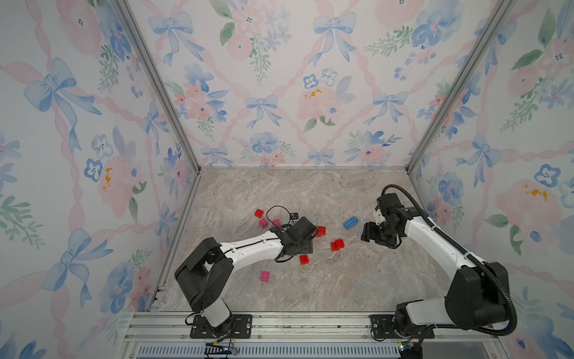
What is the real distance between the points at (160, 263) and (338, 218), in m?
0.79
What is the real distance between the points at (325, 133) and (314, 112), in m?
0.13
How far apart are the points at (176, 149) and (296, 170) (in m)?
0.61
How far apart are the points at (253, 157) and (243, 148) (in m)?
0.08
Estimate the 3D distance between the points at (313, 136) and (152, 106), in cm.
70.6
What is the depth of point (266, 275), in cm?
85.2
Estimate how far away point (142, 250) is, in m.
0.81
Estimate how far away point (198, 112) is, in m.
1.01
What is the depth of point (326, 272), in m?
0.88
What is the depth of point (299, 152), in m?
1.19
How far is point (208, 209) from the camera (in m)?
1.06
